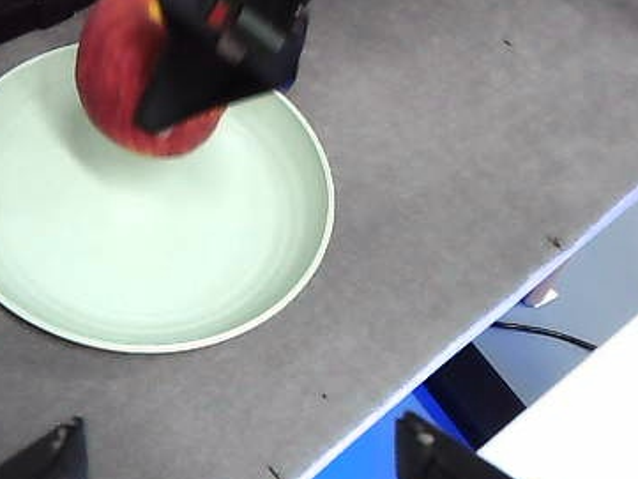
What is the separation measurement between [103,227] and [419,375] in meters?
0.180

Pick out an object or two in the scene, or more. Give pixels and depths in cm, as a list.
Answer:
- apple (126, 78): 36.3 cm

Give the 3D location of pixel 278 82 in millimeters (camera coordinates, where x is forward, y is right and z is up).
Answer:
(366, -19, 71)

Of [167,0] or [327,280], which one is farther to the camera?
[327,280]

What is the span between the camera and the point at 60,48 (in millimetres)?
443

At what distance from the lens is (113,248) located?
40.5 centimetres

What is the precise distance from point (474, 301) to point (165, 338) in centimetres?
16.9

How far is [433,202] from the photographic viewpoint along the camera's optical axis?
47.2cm

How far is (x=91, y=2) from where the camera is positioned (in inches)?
19.65

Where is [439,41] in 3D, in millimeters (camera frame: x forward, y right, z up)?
(547, 78, 130)

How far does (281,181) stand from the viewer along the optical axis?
0.443 metres

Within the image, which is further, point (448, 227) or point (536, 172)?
point (536, 172)

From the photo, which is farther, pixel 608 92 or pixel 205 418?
pixel 608 92

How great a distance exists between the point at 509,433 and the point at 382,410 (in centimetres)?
6.6

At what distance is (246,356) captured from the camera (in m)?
0.393

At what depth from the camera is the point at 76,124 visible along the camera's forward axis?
44.3 cm

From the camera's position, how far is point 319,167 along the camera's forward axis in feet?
1.441

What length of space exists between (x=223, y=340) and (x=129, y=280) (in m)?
0.056
